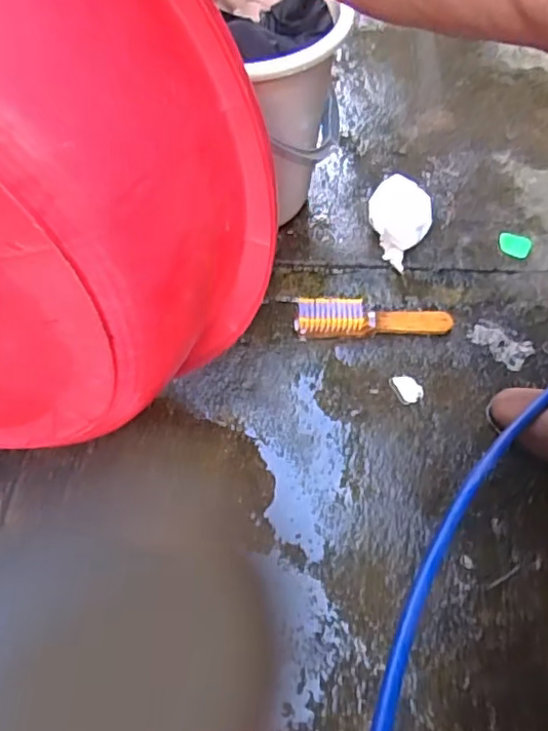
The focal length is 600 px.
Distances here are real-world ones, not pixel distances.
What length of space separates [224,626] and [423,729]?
0.231 meters

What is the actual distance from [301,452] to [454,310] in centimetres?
32.0

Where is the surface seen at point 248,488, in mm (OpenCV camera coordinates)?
(-31, 152, 747)

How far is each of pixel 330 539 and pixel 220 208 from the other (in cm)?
40.9

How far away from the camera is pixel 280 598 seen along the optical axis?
0.675m

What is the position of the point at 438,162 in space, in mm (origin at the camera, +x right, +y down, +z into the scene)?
(287, -353, 1052)

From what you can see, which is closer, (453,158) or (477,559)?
(477,559)

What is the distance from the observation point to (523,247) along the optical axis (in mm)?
941

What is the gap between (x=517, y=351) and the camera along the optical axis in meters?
0.848

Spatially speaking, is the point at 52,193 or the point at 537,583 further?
the point at 537,583

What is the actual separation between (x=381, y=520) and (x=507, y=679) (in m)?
0.209

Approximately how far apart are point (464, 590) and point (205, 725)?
12.45 inches

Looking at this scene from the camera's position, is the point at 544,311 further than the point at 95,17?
Yes

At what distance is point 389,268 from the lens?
35.85 inches

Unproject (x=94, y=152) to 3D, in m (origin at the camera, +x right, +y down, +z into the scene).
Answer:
(-0.112, -0.134, 0.380)

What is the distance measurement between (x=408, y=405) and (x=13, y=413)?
48.8cm

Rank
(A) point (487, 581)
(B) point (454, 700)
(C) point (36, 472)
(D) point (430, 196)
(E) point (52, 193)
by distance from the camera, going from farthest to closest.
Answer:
(D) point (430, 196), (C) point (36, 472), (A) point (487, 581), (B) point (454, 700), (E) point (52, 193)

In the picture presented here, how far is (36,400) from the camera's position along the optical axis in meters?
0.579

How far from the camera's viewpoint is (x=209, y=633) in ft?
2.203

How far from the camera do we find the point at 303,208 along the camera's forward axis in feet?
3.226

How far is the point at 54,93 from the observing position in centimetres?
36.1

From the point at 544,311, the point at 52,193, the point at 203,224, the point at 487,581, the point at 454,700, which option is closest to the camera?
the point at 52,193

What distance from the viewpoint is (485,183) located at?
101.9 centimetres
